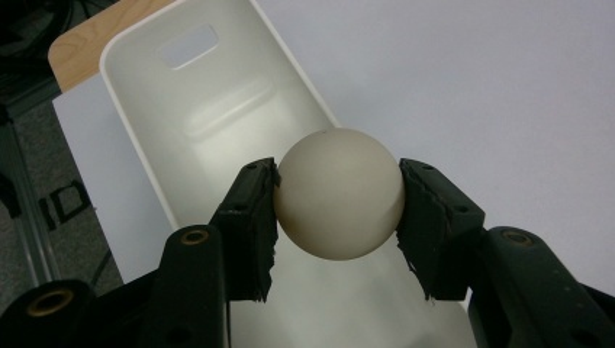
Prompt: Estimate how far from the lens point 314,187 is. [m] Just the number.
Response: 0.088

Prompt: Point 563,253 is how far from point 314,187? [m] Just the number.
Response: 0.214

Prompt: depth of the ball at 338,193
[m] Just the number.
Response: 0.087

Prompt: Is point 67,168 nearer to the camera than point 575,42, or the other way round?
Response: point 575,42

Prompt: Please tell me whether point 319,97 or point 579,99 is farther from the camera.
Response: point 579,99

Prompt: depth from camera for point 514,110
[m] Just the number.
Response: 0.239

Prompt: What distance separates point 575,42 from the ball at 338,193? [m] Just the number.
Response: 0.282

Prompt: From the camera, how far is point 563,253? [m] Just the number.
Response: 0.209

